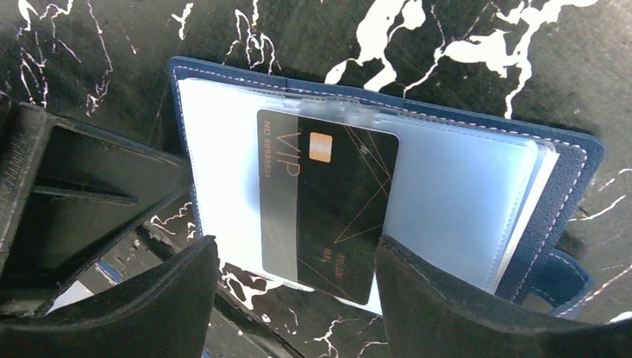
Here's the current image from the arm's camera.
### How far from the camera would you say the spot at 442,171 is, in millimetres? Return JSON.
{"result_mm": 128}

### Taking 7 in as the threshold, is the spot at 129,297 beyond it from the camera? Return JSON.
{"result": false}

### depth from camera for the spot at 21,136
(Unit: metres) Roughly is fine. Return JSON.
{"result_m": 0.11}

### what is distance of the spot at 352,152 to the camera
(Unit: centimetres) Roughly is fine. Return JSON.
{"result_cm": 14}

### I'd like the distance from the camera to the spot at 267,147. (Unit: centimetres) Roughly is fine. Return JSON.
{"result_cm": 15}

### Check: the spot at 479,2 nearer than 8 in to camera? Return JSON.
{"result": true}

